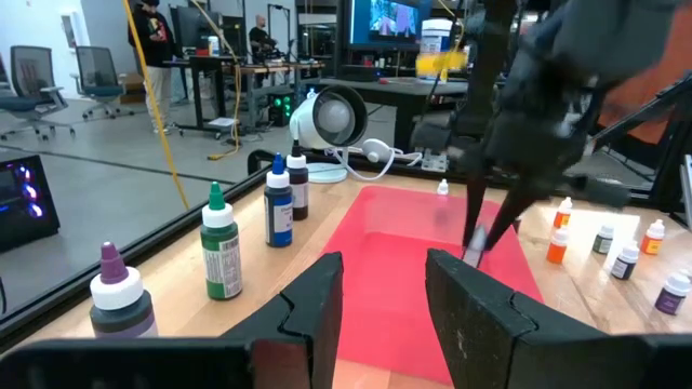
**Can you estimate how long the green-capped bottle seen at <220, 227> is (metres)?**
Around 0.116 m long.

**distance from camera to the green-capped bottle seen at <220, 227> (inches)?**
The green-capped bottle seen at <220, 227> sits about 12.6 in away.

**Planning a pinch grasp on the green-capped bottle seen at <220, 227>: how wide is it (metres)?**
It measures about 0.032 m.

